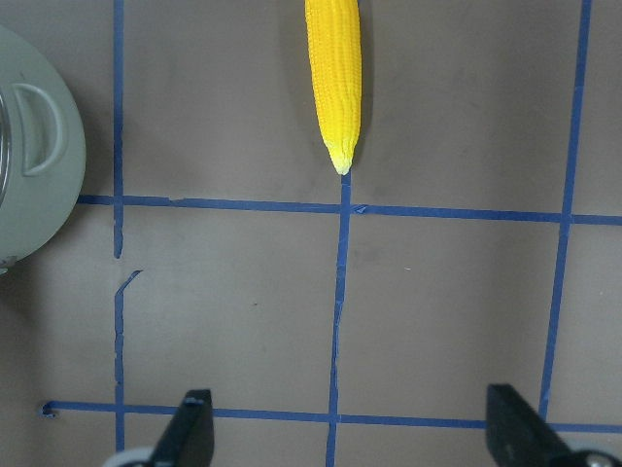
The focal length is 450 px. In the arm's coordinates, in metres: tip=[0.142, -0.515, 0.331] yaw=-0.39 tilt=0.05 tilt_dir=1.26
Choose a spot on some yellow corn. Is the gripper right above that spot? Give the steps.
Yellow corn: pixel (333, 29)
Going straight down, the gripper lands at: (328, 270)
Offset right in the image: about 0.008 m
Offset up in the image: about 0.233 m
Image right, in the arm's axes = (cos(yaw), sin(yaw)) = (cos(-0.39), sin(-0.39)) = (0.925, -0.380)
Image up, in the arm's axes = (-sin(yaw), cos(yaw)) = (0.380, 0.925)
Move = offset right * image right + offset up * image up = 0.008 * (0.925, -0.380) + 0.233 * (0.380, 0.925) = (0.096, 0.212) m
Goal = tip + move = (0.142, -0.515) + (0.096, 0.212) = (0.238, -0.303) m
Distance to move = sqrt(0.096^2 + 0.212^2) = 0.233 m
Lined up (within 0.02 m)? 0.233 >= 0.02, so no
